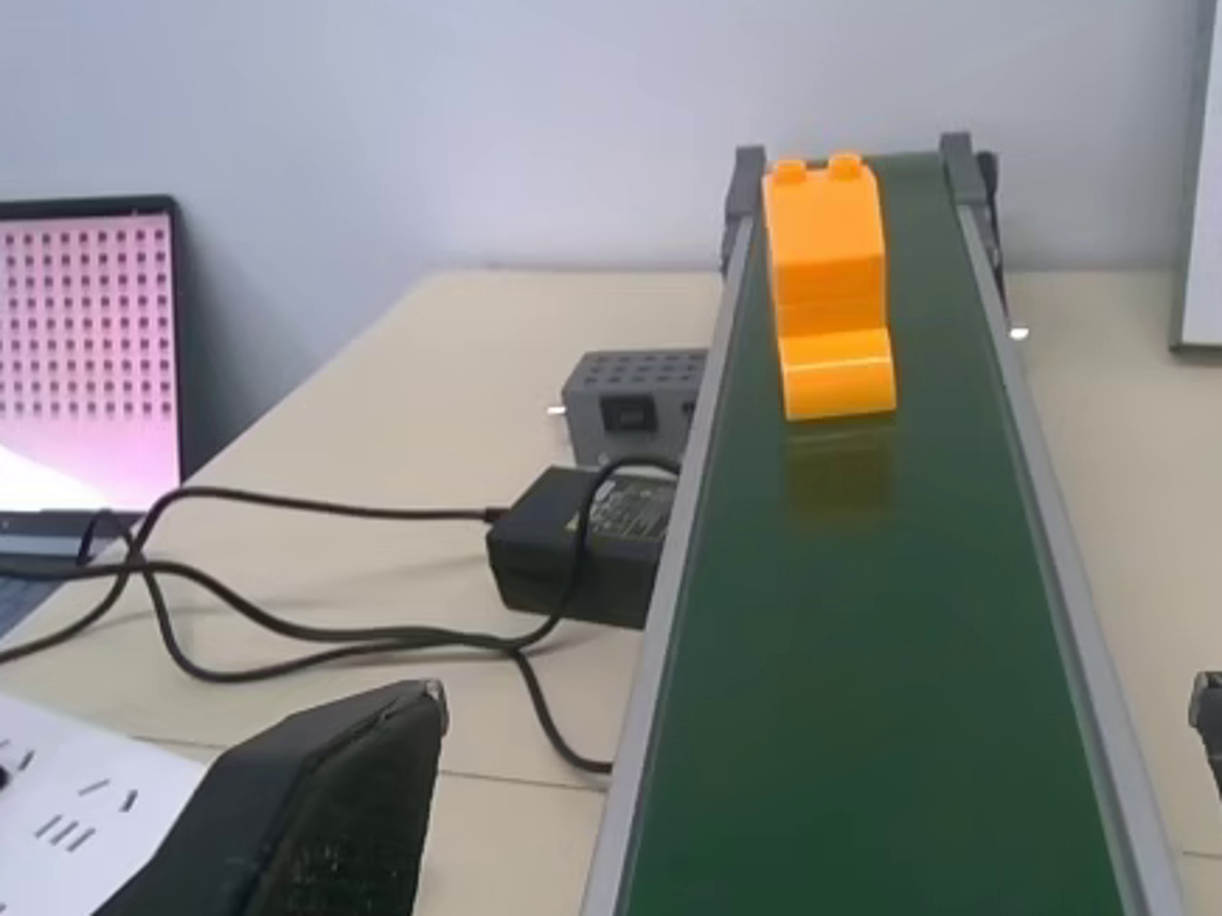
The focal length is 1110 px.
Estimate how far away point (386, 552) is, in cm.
45.4
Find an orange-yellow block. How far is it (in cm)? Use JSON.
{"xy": [824, 214], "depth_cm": 33.3}
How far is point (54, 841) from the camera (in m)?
0.294
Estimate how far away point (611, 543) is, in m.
0.378
